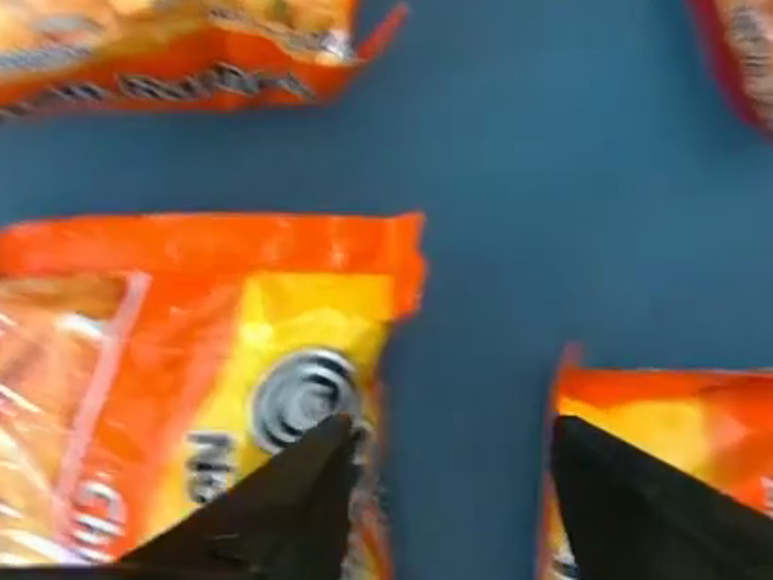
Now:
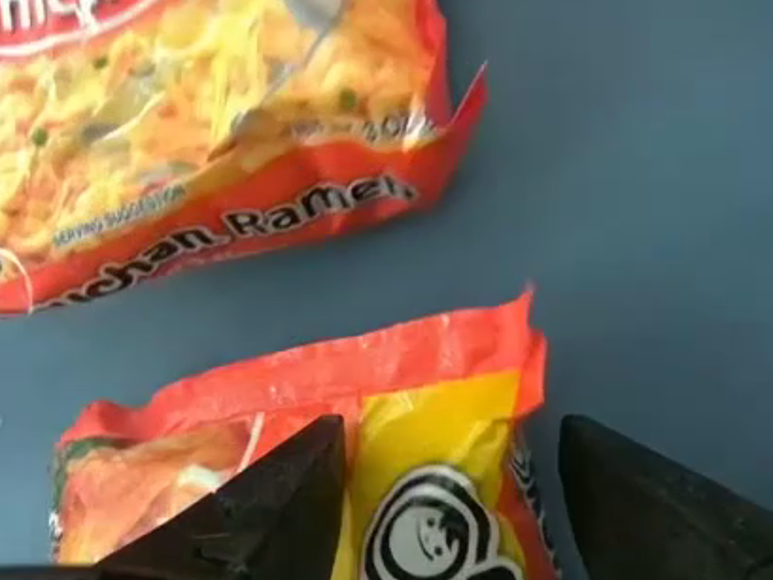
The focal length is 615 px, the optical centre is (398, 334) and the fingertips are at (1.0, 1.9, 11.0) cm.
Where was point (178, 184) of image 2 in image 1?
[83, 44]
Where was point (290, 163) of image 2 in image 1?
[200, 41]
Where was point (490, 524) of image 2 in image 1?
[360, 397]
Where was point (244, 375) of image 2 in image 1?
[122, 229]
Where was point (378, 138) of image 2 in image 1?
[298, 48]
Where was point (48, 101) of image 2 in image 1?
out of view
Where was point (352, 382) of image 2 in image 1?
[239, 257]
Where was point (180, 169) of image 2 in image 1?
[85, 25]
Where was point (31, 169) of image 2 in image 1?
out of view
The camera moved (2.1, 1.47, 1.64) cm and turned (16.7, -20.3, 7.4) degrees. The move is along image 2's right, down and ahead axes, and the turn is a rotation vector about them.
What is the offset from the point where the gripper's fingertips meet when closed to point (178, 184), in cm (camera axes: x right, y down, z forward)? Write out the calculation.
In image 1: (83, 44)
Lens distortion: small
Corrected for the turn = (83, 44) rotated by (-16.7, 20.3, -7.4) degrees = (321, 283)
Disparity in x = 321 - 178 = 143 px
Pixels from centre = 321 - 398 = -77 px
Depth = (focal length × move right - pixels from centre × move ahead) / disparity = (615 × 2.1 - (-77) × 1.64) / 143 = (1291.5 - (-126.28)) / 143 = 1417.78 / 143 = 9.9 cm
Right of the camera = (x - centre x) × depth / focal length = (178 - 398) × 9.9 / 615 = -3.5 cm
Down from the camera = (y - centre y) × depth / focal length = (184 - 334) × 9.9 / 615 = -2.4 cm
From the fingertips = (right, down, depth) - fingertips = (-3.5, -2.4, 9.9) - (1.0, 1.9, 11.0) = (-4.5, -4.3, -1.1) cm
Between the fingers? no
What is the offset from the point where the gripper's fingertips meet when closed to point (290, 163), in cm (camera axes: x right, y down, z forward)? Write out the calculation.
In image 1: (200, 41)
Lens distortion: small
Corrected for the turn = (200, 41) rotated by (-16.7, 20.3, -7.4) degrees = (411, 260)
Disparity in x = 411 - 290 = 121 px
Pixels from centre = 411 - 398 = 13 px
Depth = (focal length × move right - pixels from centre × move ahead) / disparity = (615 × 2.1 - 13 × 1.64) / 121 = (1291.5 - 21.32) / 121 = 1270.18 / 121 = 10.5 cm
Right of the camera = (x - centre x) × depth / focal length = (290 - 398) × 10.5 / 615 = -1.8 cm
Down from the camera = (y - centre y) × depth / focal length = (163 - 334) × 10.5 / 615 = -2.9 cm
From the fingertips = (right, down, depth) - fingertips = (-1.8, -2.9, 10.5) - (1.0, 1.9, 11.0) = (-2.8, -4.8, -0.5) cm
Between the fingers? no
